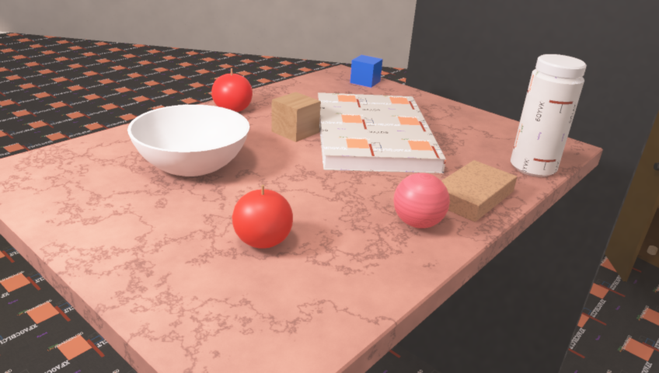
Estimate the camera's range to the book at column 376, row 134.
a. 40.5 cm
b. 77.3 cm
b
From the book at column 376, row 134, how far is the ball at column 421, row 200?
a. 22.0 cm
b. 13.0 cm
a
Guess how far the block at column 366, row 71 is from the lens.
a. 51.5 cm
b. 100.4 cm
b
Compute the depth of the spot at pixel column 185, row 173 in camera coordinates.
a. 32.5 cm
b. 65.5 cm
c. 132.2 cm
b
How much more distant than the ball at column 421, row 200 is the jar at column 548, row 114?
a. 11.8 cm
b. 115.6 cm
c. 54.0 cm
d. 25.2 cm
a
